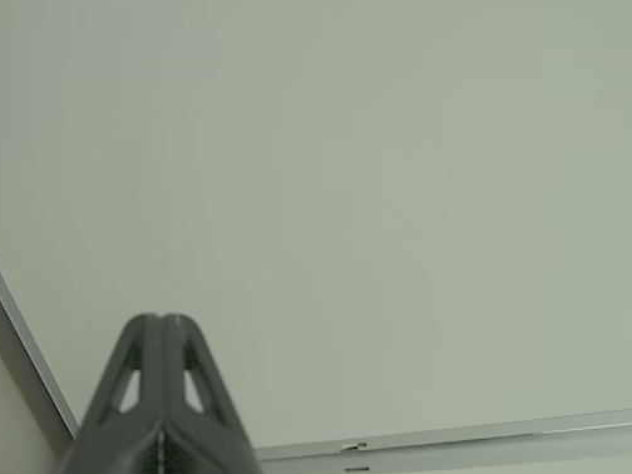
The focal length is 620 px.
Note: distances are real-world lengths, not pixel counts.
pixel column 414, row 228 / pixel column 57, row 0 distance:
0.449 m
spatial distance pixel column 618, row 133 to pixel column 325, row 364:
0.401 m
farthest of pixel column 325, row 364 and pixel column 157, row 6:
Pixel column 325, row 364
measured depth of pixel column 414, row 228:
0.737 m
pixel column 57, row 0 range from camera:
0.582 m
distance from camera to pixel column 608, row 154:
0.706 m
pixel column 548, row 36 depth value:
0.644 m
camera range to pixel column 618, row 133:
0.695 m
